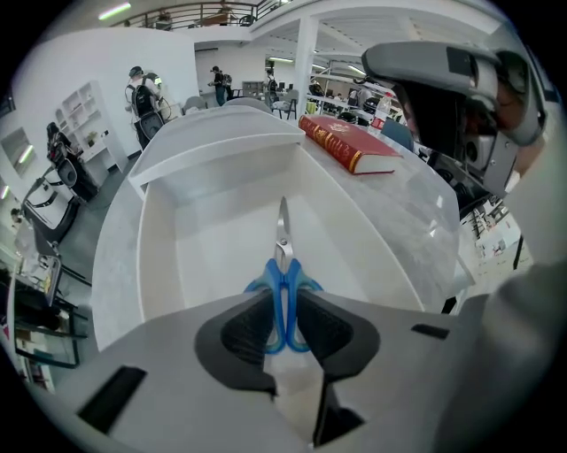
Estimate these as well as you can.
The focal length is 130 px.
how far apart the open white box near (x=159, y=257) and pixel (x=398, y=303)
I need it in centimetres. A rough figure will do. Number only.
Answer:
21
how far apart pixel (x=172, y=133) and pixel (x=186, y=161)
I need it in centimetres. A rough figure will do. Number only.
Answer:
13
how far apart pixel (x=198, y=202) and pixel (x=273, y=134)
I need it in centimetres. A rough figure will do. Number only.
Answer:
12
